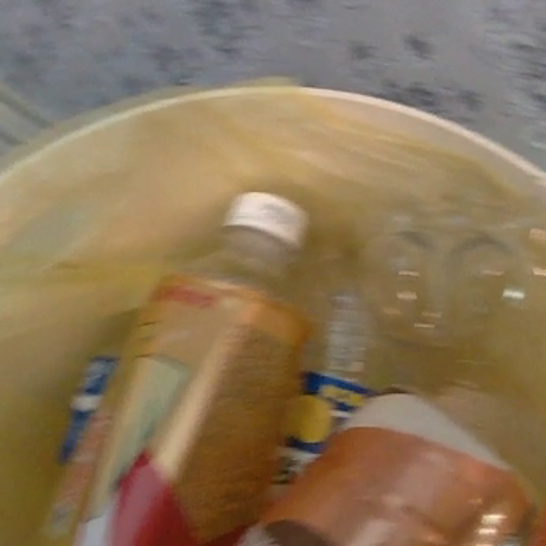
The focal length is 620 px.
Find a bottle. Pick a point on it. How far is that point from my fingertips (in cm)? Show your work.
Where the fingertips would meet: pixel (280, 422), depth ~ 9.3 cm
Bottle: pixel (178, 453), depth ~ 18.5 cm
Forward = object depth - fingertip depth = 18.5 - 9.3 = 9.2 cm
Right of the fingertips ~ -3.0 cm
Down from the fingertips ~ 4.4 cm
Total distance = sqrt(forward**2 + right**2 + down**2) = sqrt(9.2**2 + (-3.0)**2 + 4.4**2) = 10.6 cm
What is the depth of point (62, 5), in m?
0.438
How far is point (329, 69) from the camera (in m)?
0.300
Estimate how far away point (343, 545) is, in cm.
14.8
